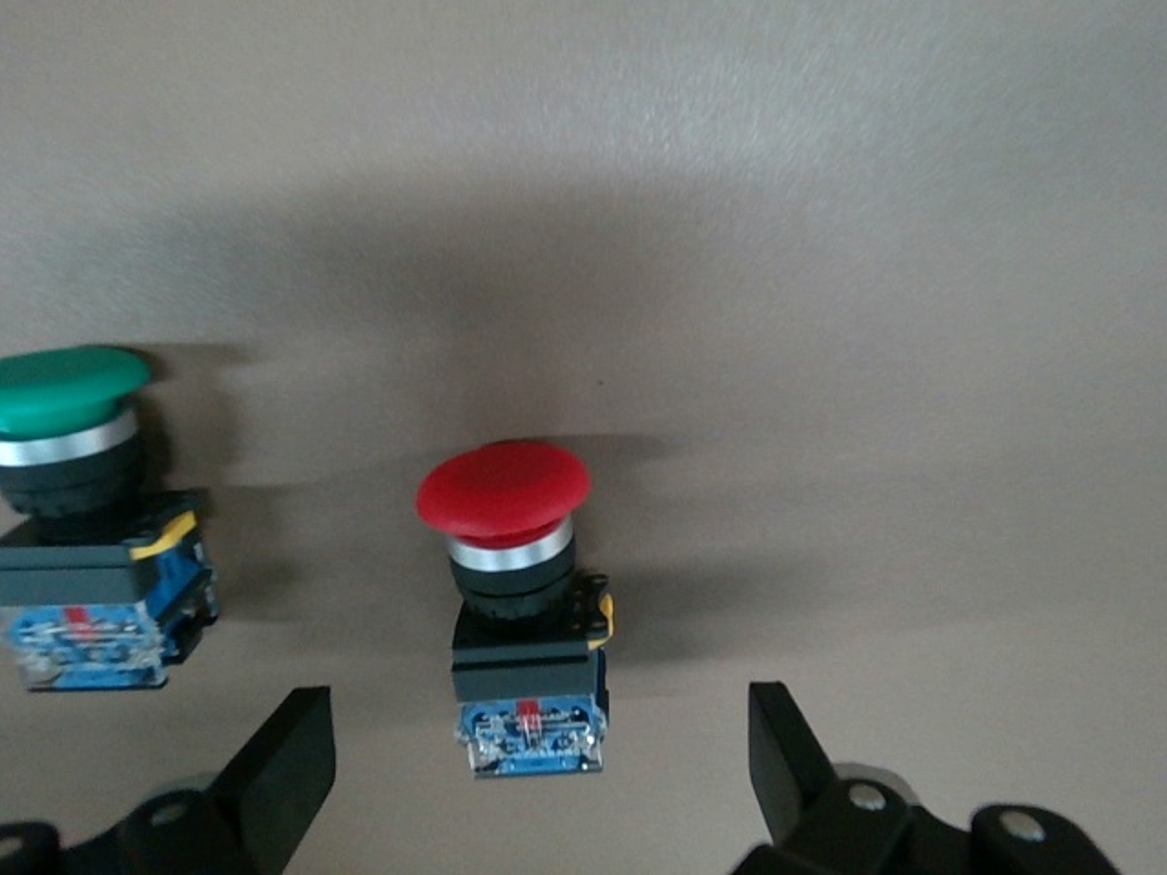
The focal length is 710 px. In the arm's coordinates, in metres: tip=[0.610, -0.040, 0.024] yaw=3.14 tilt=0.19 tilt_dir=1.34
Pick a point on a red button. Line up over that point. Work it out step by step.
Red button: pixel (516, 611)
Going straight down, the gripper lands at: (542, 689)
Gap right in the image ≈ -0.005 m
Gap up in the image ≈ 0.020 m
Image right, in the arm's axes = (cos(yaw), sin(yaw)) = (cos(3.14), sin(3.14)) = (-1.000, 0.002)
Image up, in the arm's axes = (-sin(yaw), cos(yaw)) = (-0.002, -1.000)
Move = gap right · image right + gap up · image up = -0.005 · (-1.000, 0.002) + 0.020 · (-0.002, -1.000) = (0.005, -0.020) m
Target = tip + move = (0.610, -0.040) + (0.005, -0.020) = (0.615, -0.060) m
Distance to move = √(0.005² + (-0.020)²) = 0.021 m
Already lined up (within 0.02 m)? 0.021 ≥ 0.02, so no
